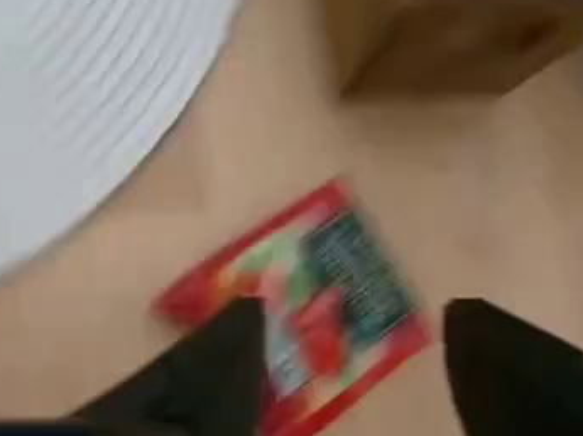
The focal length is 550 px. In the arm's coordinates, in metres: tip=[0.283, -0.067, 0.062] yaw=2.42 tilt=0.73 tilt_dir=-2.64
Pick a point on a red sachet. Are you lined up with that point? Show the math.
Red sachet: at (308, 315)
Going straight down, the gripper lands at: (278, 337)
Gap right in the image ≈ 0.010 m
Gap up in the image ≈ 0.008 m
Image right, in the arm's axes = (cos(yaw), sin(yaw)) = (cos(2.42), sin(2.42)) = (-0.751, 0.661)
Image up, in the arm's axes = (-sin(yaw), cos(yaw)) = (-0.661, -0.751)
Move = gap right × image right + gap up × image up = 0.010 × (-0.751, 0.661) + 0.008 × (-0.661, -0.751) = (-0.013, 0.001) m
Target = tip + move = (0.283, -0.067) + (-0.013, 0.001) = (0.270, -0.066) m
Length of the move = √((-0.013)² + 0.001²) = 0.013 m
Lined up (within 0.02 m)? 0.013 < 0.02, so yes
